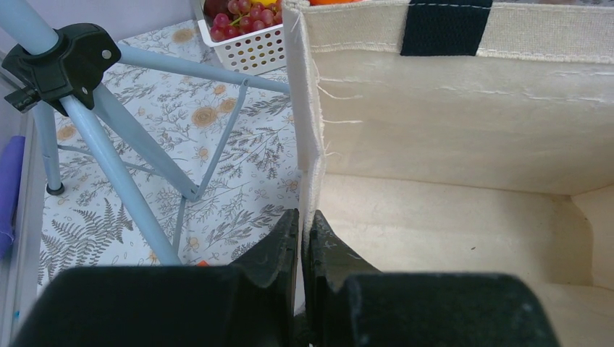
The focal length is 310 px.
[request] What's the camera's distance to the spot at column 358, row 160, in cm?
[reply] Maybe 33 cm.
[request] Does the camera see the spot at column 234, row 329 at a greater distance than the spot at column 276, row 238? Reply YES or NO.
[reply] NO
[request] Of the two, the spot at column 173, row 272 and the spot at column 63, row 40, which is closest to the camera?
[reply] The spot at column 173, row 272 sits closer.
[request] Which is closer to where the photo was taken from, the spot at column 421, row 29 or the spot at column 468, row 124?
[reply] Going with the spot at column 421, row 29.
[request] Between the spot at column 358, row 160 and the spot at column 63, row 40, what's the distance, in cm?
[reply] 25 cm or so.
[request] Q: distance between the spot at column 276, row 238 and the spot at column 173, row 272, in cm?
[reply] Best guess: 7 cm.
